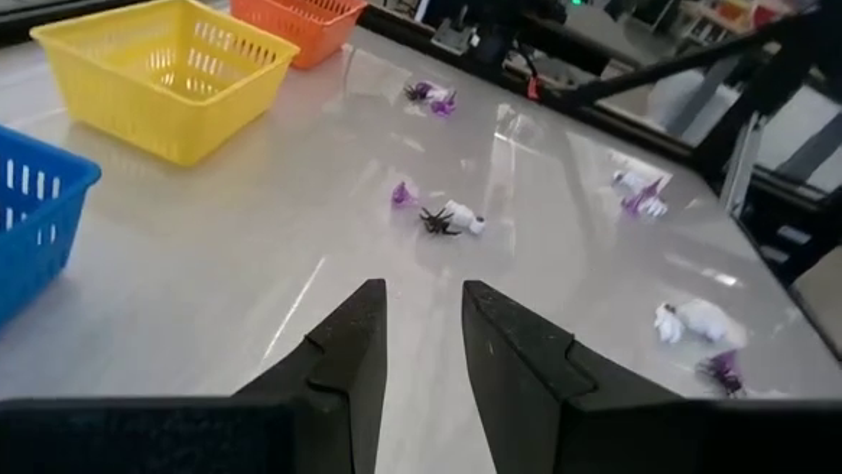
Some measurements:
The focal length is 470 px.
To centre the blue basket at [2, 184] in the shot, which way should the camera pan, right or left?
Answer: left
Compared with panning right, does panning the camera left carry less or more chance of the blue basket at [2, 184] blocking the middle of the view?
Answer: more
